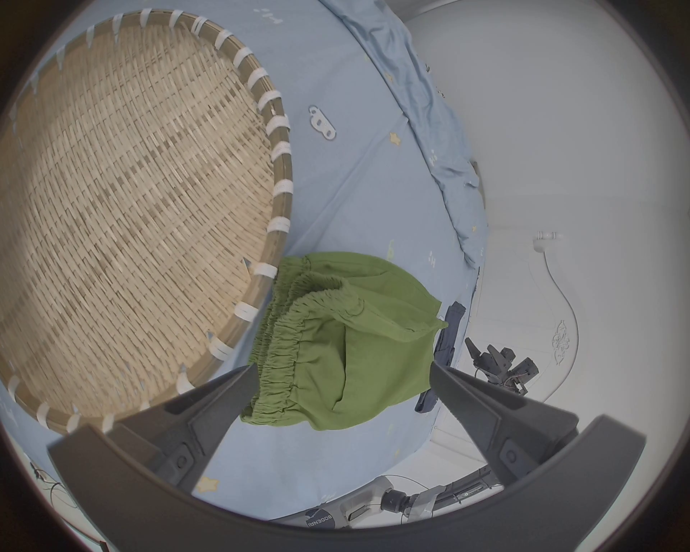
Tell me which of pixel (242, 395) and pixel (395, 170) sits nearer to the lens. Pixel (242, 395)
Need depth of pixel (397, 138) from the camera. About 32.8cm
At what distance from the camera does pixel (191, 361) appear? About 9.1cm
closer to camera: pixel (421, 143) or pixel (332, 339)? Pixel (332, 339)
how far is pixel (395, 170) from pixel (397, 138) in real life About 8.6cm
